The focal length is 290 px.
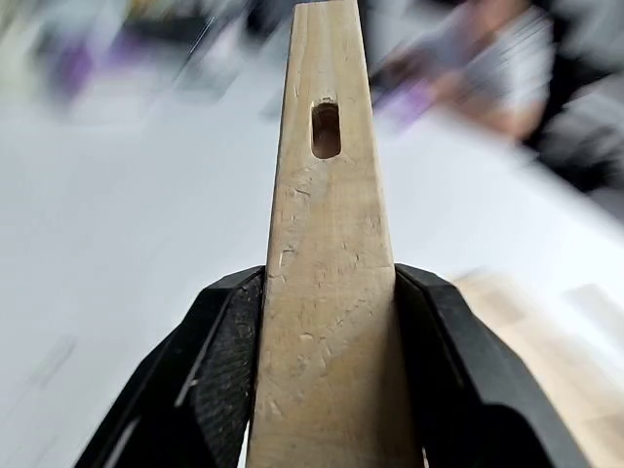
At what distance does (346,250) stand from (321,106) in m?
0.058

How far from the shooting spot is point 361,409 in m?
0.070

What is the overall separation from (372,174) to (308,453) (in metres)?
0.081

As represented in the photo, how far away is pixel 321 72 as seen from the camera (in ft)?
0.381

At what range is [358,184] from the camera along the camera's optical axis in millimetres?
96

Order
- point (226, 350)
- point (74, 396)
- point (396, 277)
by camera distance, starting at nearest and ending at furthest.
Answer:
1. point (226, 350)
2. point (396, 277)
3. point (74, 396)

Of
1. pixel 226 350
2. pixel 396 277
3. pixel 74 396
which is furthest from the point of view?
pixel 74 396

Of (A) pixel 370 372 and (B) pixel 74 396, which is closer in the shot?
(A) pixel 370 372

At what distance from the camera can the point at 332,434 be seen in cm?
6.8

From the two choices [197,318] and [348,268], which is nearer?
[197,318]

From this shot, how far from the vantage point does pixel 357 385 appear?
7.2 cm

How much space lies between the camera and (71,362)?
18.0cm

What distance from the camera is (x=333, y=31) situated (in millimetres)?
131

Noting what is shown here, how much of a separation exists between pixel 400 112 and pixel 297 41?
624 mm

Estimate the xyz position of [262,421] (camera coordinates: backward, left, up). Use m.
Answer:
(-0.070, 0.014, -0.040)

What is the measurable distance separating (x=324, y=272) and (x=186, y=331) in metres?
0.039

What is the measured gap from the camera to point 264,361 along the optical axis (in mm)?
76

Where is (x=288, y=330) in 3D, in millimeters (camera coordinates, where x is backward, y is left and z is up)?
(-79, 9, -21)

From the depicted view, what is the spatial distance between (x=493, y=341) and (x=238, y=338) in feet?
0.180

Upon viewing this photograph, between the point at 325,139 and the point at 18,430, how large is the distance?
213 mm

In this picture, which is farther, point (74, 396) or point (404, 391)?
point (74, 396)

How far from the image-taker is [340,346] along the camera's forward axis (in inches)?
3.01

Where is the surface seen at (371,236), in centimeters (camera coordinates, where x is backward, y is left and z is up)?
(-9.0, -1.5, 0.5)
